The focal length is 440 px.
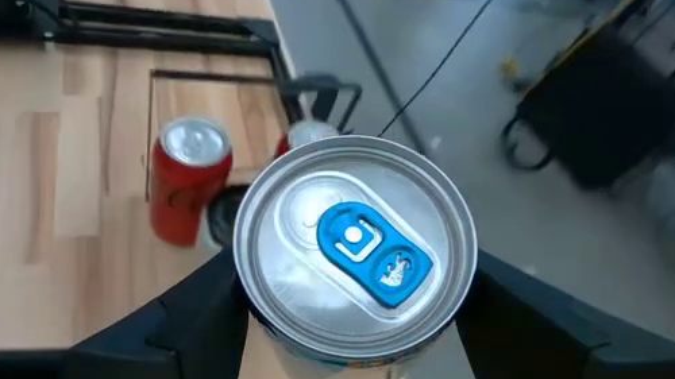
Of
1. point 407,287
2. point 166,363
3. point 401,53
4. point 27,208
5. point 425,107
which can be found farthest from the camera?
point 401,53

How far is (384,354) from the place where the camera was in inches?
3.19

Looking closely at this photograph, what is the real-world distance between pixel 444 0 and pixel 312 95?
2.928 meters

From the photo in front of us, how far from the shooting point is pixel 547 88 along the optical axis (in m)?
2.311

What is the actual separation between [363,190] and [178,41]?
2.102 ft

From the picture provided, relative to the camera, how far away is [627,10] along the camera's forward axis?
232.2cm

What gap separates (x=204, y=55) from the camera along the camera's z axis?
2.176ft

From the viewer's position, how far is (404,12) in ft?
9.455

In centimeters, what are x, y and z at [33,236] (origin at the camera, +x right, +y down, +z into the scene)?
(-30.1, 4.7, 41.7)

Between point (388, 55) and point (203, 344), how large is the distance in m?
2.569

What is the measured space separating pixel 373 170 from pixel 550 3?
446.4 centimetres

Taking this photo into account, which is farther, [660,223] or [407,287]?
[660,223]

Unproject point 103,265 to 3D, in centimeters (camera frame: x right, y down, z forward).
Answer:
(-23.4, 7.6, 42.6)

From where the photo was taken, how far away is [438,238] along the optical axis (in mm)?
93

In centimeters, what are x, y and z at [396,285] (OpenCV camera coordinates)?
(1.1, 1.9, 8.6)

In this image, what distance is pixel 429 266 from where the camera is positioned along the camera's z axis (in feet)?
0.290

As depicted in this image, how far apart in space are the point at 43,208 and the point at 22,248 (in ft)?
0.160

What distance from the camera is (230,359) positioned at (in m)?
0.084

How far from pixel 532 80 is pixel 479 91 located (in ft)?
1.708

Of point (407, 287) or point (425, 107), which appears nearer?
point (407, 287)

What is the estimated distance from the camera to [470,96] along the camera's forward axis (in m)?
2.531

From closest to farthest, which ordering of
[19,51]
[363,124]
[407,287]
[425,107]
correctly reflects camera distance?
[407,287] → [19,51] → [363,124] → [425,107]
